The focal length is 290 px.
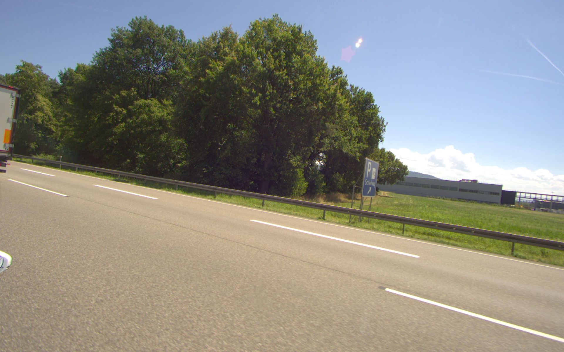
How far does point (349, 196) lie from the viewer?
63.1 m

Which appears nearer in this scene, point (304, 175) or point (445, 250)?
point (445, 250)

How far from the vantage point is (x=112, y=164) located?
38615 millimetres

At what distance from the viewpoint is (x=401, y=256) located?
7.95 meters

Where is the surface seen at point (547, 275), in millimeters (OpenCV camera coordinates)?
(7263, 2424, 7960)

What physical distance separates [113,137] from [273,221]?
104 feet

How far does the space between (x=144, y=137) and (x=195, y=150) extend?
10.7 metres

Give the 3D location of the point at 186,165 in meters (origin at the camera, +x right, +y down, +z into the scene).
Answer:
(-9.91, -1.77, 29.83)

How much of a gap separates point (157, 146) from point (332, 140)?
71.7ft

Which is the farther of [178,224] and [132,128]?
[132,128]

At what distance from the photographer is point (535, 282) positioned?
22.6 feet

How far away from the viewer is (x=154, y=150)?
33.5m

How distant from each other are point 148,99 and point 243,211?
3230 cm

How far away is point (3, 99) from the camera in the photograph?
37.0 feet

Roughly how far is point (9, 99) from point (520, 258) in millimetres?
20345

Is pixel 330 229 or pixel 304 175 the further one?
pixel 304 175

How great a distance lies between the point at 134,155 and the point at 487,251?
1542 inches

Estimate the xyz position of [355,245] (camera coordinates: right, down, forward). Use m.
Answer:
(2.17, 1.77, 8.69)

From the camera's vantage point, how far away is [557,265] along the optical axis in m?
10.2

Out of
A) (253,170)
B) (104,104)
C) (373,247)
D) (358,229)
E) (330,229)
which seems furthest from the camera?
(104,104)

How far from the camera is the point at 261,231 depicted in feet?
29.3

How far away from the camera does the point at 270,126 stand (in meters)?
29.7

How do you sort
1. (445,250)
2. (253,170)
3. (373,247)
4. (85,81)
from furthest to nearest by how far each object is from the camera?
1. (85,81)
2. (253,170)
3. (445,250)
4. (373,247)
